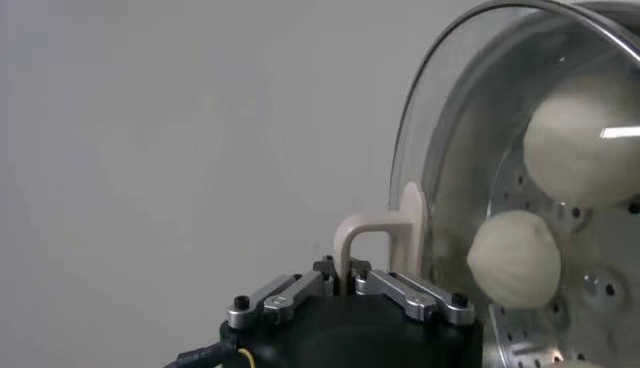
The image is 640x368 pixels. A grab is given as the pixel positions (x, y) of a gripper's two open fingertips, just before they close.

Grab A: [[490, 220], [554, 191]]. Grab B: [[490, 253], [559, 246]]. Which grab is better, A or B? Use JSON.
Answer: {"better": "B", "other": "slips"}

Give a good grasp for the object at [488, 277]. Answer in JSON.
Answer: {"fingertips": [[499, 208], [543, 312]]}

